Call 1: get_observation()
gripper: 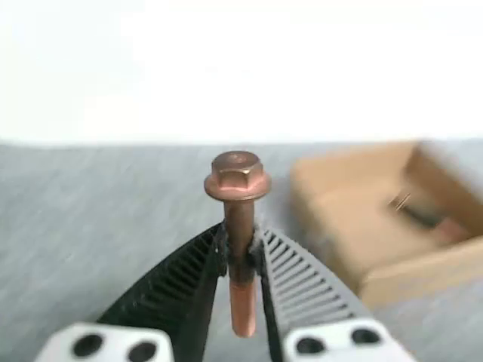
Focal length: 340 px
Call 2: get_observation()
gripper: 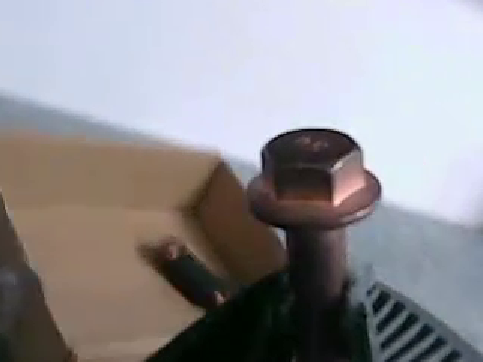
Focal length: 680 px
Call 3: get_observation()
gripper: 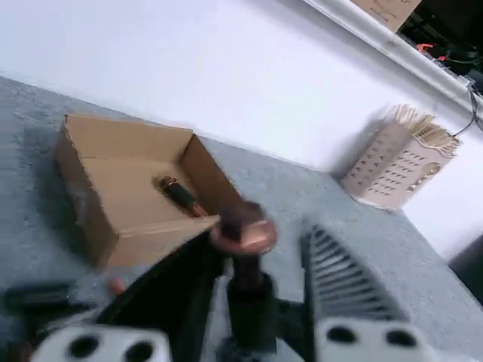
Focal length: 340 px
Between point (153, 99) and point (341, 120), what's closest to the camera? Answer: Point (153, 99), it seems.
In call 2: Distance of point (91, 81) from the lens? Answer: I'd say 50.5 cm.
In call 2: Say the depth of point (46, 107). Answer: 50.5 cm.
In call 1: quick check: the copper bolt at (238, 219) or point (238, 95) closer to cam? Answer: The copper bolt at (238, 219) is closer to the camera.
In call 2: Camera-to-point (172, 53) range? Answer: The depth is 50.7 cm.
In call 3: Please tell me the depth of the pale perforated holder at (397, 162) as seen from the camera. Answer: About 64.1 cm from the camera.
